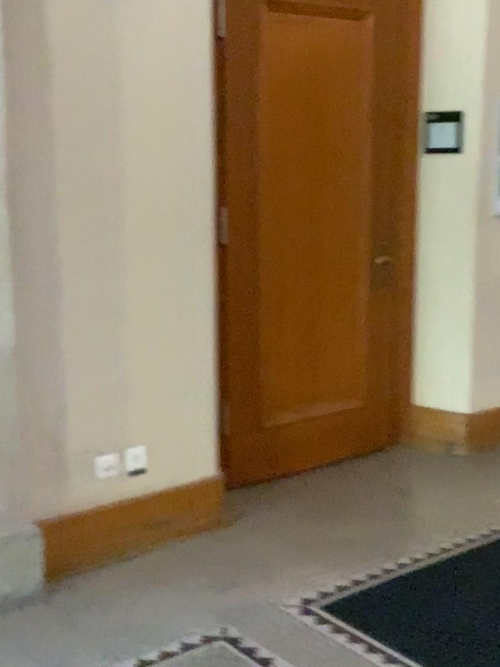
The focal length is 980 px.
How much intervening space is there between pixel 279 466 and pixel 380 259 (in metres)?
1.13

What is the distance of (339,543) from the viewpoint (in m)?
3.85

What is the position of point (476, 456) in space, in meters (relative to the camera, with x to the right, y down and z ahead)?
(1.14, 0.62, 4.91)

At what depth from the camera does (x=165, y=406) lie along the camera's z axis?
12.6 ft

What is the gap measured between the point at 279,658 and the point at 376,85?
9.14 ft

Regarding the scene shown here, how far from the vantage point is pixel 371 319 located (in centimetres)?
488

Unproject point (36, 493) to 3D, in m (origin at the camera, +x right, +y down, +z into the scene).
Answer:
(-0.76, 0.57, 3.53)

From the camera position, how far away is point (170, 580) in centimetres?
354

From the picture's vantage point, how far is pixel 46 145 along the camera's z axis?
3.40 meters

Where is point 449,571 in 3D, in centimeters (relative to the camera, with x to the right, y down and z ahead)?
(73, 87, 359)

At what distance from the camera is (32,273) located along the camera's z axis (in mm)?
3431

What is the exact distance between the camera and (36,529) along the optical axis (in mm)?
3476

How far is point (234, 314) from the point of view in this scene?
14.3 feet

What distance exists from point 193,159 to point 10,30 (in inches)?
32.5

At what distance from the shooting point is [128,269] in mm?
3664
